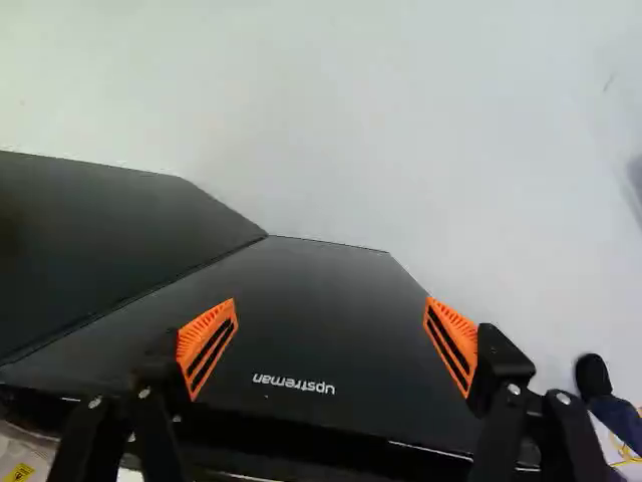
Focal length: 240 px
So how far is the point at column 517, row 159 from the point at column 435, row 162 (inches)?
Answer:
11.4
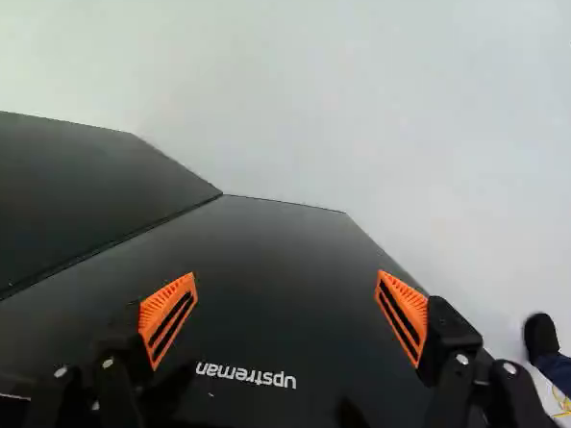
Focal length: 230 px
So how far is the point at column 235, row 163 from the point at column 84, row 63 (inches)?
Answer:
24.5
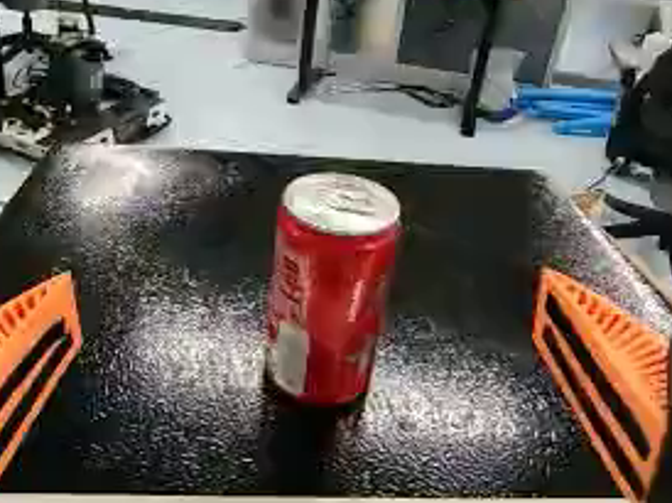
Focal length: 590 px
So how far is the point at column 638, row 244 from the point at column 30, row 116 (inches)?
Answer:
87.0
